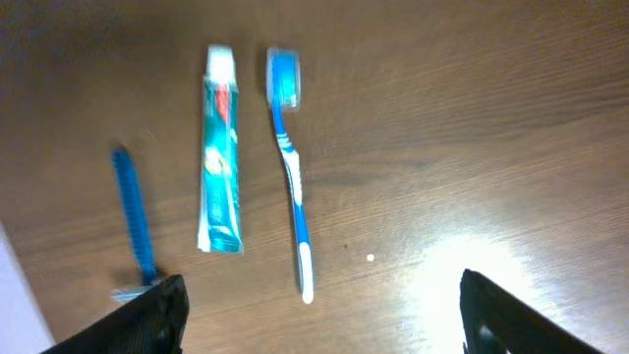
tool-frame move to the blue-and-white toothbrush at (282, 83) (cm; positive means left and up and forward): [2, 4, 16]
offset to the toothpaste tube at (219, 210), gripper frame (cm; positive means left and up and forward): [7, -5, 13]
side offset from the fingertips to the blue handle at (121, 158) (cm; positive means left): 15
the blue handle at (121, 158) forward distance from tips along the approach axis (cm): 15
